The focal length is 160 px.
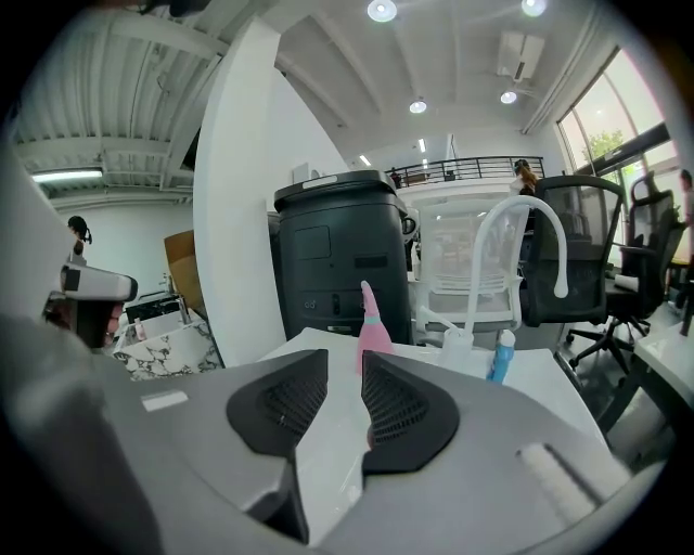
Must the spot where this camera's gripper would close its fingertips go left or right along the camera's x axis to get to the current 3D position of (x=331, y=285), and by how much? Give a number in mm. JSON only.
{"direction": "left", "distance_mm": 57}

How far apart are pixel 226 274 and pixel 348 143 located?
6.24 metres

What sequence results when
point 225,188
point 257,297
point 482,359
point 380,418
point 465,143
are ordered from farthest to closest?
point 465,143
point 257,297
point 225,188
point 482,359
point 380,418

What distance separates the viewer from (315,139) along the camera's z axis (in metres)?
2.16

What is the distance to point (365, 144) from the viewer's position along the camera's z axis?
15.639 feet

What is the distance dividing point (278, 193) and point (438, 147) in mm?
6252

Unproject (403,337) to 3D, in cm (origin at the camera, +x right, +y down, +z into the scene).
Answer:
(23.4, 27.6, 63.6)

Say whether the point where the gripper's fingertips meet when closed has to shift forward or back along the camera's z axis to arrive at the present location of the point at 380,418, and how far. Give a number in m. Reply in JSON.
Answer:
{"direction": "back", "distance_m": 0.027}

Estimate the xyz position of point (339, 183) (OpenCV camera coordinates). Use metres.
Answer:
(-0.027, -0.297, 0.511)

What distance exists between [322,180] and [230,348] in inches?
26.28

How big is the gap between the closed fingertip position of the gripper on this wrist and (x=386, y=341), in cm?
23.9

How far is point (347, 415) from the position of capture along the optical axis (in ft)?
0.72

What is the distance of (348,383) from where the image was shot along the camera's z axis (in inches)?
11.67

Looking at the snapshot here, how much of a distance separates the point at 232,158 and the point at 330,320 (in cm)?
71.9

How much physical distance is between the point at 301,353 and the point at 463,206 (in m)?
0.65

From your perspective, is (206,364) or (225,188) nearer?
(225,188)

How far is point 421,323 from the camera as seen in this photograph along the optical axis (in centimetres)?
64.5

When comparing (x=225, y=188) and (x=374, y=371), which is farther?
(x=225, y=188)

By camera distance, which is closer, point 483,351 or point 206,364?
point 483,351

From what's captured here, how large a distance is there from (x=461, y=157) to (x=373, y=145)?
2918 millimetres

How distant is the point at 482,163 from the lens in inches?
139.00

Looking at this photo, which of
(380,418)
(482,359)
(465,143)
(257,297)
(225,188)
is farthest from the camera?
(465,143)

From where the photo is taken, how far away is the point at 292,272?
669 millimetres

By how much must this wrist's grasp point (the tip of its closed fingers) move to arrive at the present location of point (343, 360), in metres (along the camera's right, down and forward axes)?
(-0.004, 0.163, 0.263)

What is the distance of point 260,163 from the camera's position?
551 mm

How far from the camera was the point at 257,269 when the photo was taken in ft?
1.87

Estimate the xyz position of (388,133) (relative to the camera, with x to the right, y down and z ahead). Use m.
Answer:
(1.326, -4.482, 4.298)
